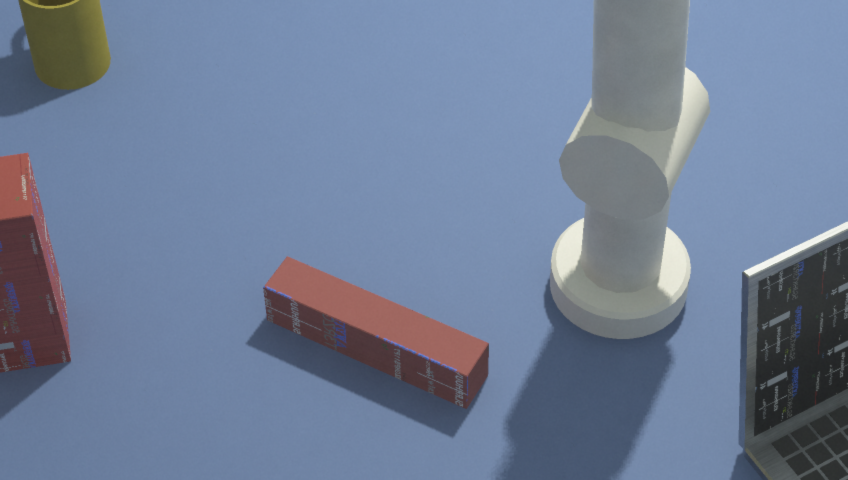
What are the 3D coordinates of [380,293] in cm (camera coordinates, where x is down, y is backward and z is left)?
(4.6, -160.9, 3.7)

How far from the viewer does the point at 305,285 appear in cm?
155.6

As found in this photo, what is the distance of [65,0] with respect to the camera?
177.4 cm

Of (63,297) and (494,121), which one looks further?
(494,121)

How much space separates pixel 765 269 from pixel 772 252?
0.873ft

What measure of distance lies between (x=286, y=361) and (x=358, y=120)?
280 mm

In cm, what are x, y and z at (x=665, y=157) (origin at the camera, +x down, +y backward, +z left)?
(-6.2, -141.4, -18.2)

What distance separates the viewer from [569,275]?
1.57 metres

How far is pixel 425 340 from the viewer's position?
1519 mm

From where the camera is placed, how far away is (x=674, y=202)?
1672 millimetres

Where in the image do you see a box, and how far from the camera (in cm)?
[377,332], 152.4 cm

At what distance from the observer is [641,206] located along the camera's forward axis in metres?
1.45

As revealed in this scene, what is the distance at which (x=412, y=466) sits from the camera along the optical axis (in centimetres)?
149.7

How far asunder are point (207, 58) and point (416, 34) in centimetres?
20.2

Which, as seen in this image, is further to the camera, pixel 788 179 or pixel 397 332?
pixel 788 179

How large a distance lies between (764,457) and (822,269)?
171 mm

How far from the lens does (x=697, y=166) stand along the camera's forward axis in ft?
5.57

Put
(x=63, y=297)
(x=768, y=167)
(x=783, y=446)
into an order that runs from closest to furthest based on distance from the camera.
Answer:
(x=783, y=446)
(x=63, y=297)
(x=768, y=167)
